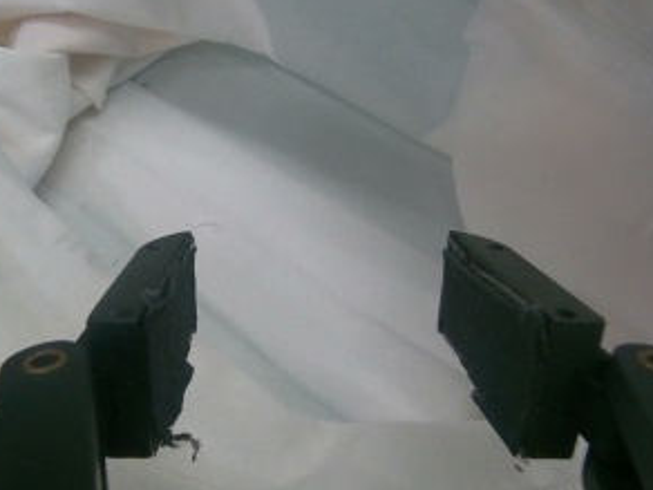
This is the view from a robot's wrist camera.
Which is further off, the spot at x=372, y=213 or the spot at x=36, y=372?
=> spot at x=372, y=213
how much further back is the spot at x=504, y=166 compared to the spot at x=171, y=399
I need it in inches. A rough figure will do.
=> 3
depth from camera for the spot at x=602, y=70
I need it in inches. A rough figure will do.
=> 5
Need depth of the spot at x=291, y=388 from the camera. I need it in inches. A rough figure will do.
=> 7
The spot at x=504, y=166 to the spot at x=291, y=388, how far in inches? A rough figure will do.
=> 4
Let me know whether the spot at x=508, y=276 is farther from the camera than 7 inches. Return a boolean.
=> false
How far is the spot at x=171, y=399 to the spot at x=36, y=372 in inches? A rough figure will do.
=> 1
How much is the distance from the spot at x=508, y=276 to the spot at x=372, y=213 in inches? A rough figure will do.
=> 5
